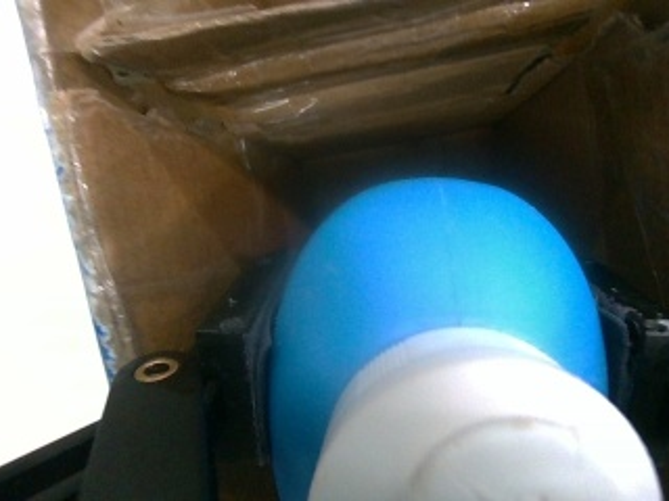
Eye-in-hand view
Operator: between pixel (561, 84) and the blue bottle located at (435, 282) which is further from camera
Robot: pixel (561, 84)
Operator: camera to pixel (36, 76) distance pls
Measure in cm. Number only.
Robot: 6.9
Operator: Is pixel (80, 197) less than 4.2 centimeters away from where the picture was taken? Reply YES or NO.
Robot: NO
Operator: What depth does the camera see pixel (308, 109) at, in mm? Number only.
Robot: 129
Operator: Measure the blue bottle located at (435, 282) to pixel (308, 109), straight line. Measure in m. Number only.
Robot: 0.076
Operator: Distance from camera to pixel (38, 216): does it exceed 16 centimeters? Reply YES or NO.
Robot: YES
